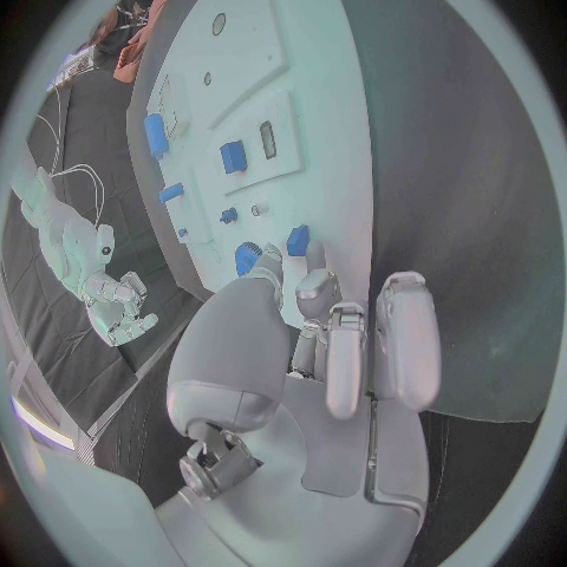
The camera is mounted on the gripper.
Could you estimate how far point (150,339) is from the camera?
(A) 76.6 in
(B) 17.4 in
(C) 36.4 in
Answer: C
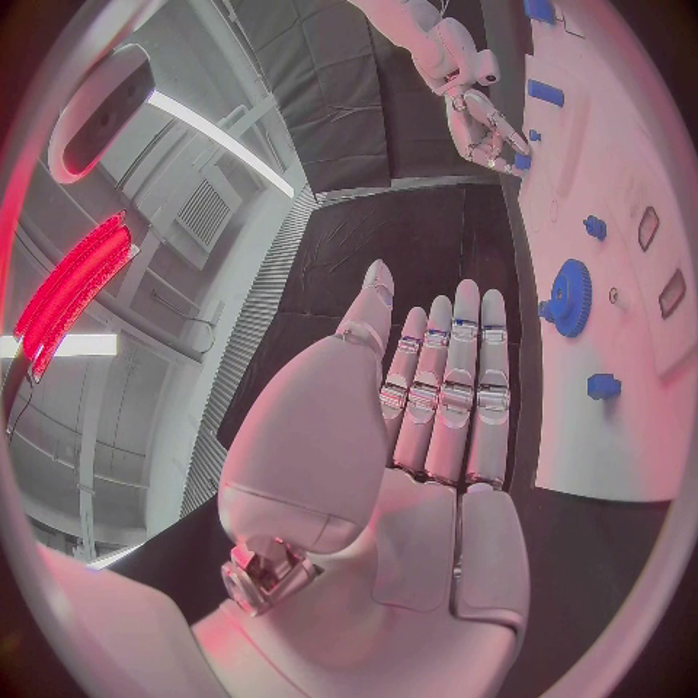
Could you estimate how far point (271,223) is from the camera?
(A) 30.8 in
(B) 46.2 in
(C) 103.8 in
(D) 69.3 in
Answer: D
